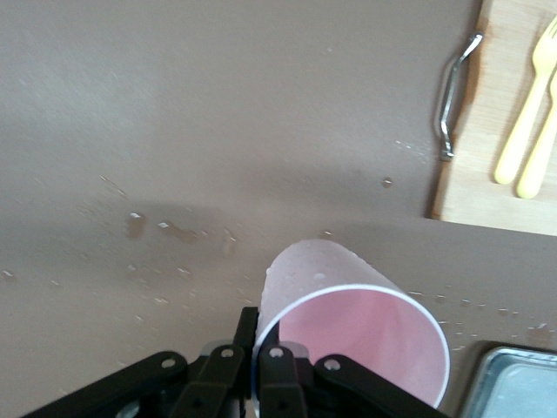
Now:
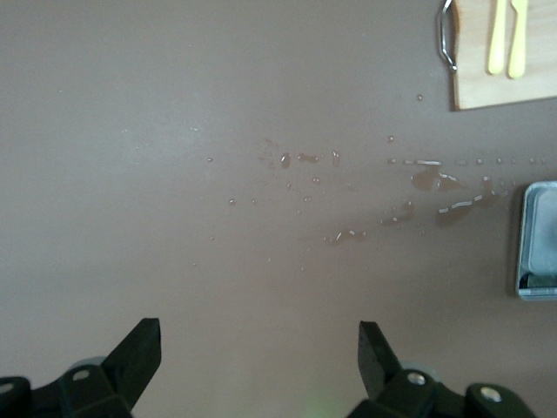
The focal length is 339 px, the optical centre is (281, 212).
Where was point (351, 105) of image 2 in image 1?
[276, 162]
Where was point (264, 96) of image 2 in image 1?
[120, 96]
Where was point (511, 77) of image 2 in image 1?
[518, 195]
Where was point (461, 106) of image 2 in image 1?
[443, 217]
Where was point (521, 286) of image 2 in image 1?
out of view
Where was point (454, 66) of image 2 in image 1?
[450, 152]
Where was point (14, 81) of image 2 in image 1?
out of view
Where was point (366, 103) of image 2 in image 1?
[303, 166]
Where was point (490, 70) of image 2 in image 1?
[496, 176]
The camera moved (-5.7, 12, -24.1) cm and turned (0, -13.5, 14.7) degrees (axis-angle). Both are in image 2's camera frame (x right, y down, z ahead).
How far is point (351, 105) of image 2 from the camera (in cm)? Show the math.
Same point in image 1: (276, 162)
Lens distortion: small
Without the rotation = (276, 162) rotated by (0, 13.5, -14.7) degrees = (343, 154)
Parallax in y = 154 - 105 = 49 px
Pixels from centre = 154 - 212 = -58 px
Depth = (focal length · move down - pixels from centre · move ahead) / parallax = (339 · 12 - (-58) · (-24.1)) / 49 = (4068 - 1397.8) / 49 = 2670.2 / 49 = 54.5 cm
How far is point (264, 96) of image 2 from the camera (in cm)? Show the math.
Same point in image 1: (120, 96)
Lens distortion: small
Without the rotation = (120, 96) rotated by (0, 13.5, -14.7) degrees = (187, 137)
Parallax in x = 187 - 264 = -77 px
Pixels from centre = 187 - 281 = -94 px
Depth = (focal length · move right - pixels from centre · move ahead) / parallax = (339 · (-5.7) - (-94) · (-24.1)) / (-77) = (-1932.3 - 2265.4) / (-77) = -4197.7 / (-77) = 54.5 cm
